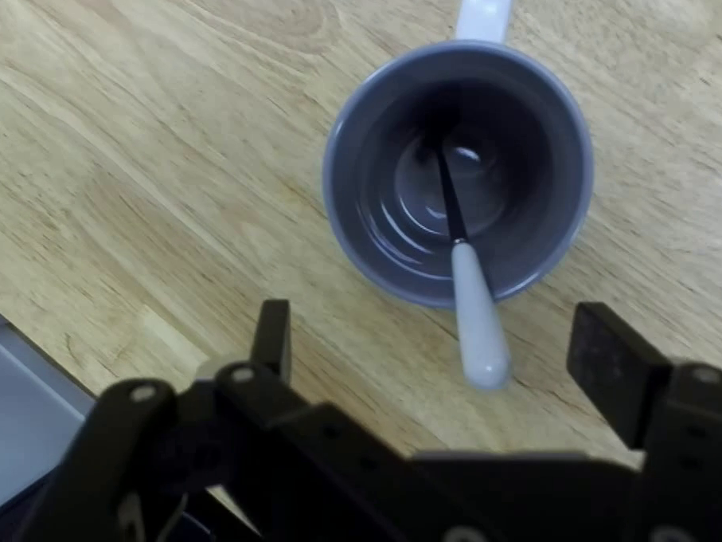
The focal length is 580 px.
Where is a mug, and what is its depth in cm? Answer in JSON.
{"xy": [530, 231], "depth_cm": 20.9}
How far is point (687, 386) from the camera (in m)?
0.11
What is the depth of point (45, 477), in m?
0.97
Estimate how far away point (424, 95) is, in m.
0.22
